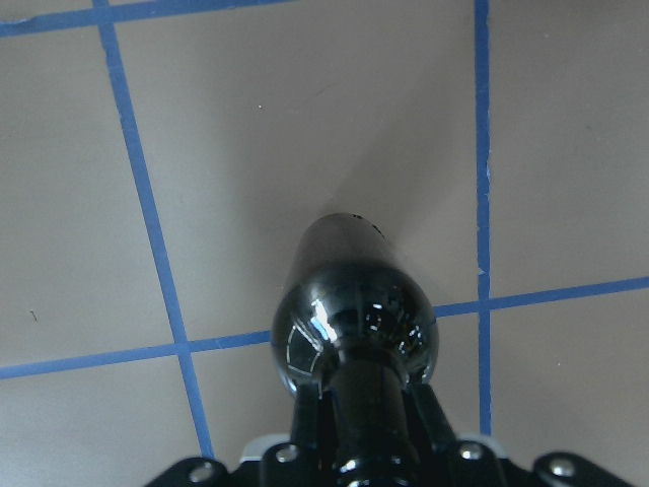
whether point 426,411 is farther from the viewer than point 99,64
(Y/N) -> N
